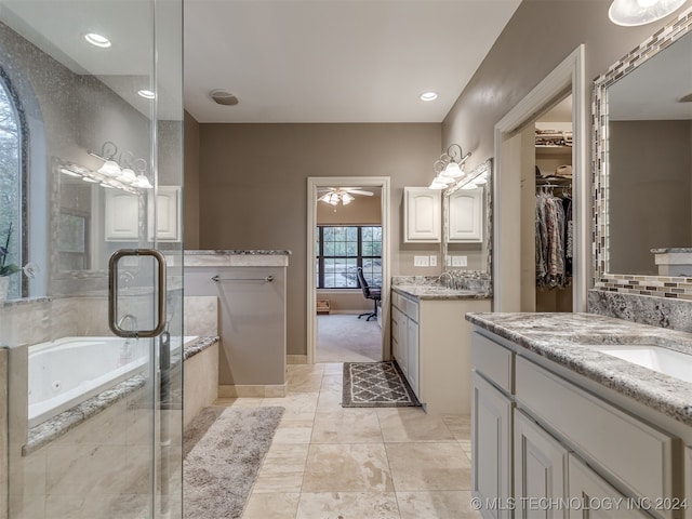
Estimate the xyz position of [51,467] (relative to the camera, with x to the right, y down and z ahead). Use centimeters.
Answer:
(-87, 61, 98)

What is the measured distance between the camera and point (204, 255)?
2.75 meters

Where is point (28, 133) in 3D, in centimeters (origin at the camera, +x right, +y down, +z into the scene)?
(-103, -41, 108)

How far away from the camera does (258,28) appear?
90.8 inches

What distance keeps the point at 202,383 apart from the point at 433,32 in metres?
3.07

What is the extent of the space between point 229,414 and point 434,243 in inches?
104

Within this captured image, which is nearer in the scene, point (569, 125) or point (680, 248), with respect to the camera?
point (680, 248)

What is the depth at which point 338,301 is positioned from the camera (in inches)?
310

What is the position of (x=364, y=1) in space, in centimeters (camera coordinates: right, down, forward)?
(12, -160, 206)

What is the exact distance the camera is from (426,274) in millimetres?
3781

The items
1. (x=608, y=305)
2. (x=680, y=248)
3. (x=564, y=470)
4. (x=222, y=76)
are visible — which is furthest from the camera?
(x=222, y=76)

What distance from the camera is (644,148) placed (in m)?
1.22

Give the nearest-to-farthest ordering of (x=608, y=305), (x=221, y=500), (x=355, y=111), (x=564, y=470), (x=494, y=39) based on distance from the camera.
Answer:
(x=564, y=470)
(x=608, y=305)
(x=221, y=500)
(x=494, y=39)
(x=355, y=111)

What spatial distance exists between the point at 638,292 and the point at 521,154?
1.64 m

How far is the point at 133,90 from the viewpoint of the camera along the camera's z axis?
131cm

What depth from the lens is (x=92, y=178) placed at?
125 centimetres

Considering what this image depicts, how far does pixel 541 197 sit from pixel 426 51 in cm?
147

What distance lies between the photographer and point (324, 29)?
7.58ft

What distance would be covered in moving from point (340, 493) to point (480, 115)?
9.21ft

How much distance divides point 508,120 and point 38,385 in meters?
2.72

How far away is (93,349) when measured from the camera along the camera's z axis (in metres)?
1.30

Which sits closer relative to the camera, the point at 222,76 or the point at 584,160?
the point at 584,160

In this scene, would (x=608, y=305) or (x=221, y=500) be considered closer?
(x=608, y=305)
